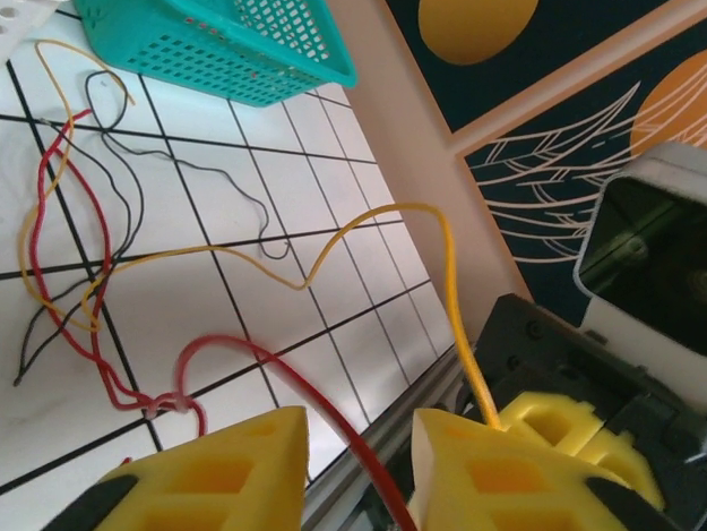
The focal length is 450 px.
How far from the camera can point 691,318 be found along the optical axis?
4.55 inches

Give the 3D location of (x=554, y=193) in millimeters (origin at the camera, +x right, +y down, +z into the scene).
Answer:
(294, -106, 650)

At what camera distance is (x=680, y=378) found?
126 mm

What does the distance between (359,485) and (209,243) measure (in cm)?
23.4

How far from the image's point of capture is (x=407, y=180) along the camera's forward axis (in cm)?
75.1

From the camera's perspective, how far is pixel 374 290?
1.763ft

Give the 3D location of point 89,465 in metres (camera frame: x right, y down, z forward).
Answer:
(-0.137, 0.104, 0.230)

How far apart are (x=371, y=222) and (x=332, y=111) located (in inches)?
7.01

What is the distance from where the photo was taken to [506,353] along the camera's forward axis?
0.155m

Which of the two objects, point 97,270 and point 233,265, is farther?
point 233,265

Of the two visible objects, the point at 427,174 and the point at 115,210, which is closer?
the point at 115,210

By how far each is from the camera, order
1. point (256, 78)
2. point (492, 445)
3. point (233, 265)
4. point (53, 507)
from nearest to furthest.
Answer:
point (492, 445) → point (53, 507) → point (233, 265) → point (256, 78)

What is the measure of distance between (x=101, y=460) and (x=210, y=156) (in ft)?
0.854

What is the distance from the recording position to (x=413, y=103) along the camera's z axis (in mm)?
728

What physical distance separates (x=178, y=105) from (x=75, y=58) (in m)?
0.084

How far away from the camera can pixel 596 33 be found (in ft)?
1.956

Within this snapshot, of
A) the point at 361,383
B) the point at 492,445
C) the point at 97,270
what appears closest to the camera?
the point at 492,445

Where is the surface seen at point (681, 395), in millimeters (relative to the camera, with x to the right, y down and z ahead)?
(95, 38, 128)

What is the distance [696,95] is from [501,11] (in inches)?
11.03

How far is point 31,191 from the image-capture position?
0.860 feet

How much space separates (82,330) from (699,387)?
283 millimetres

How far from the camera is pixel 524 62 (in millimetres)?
644

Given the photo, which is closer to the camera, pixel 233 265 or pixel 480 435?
pixel 480 435
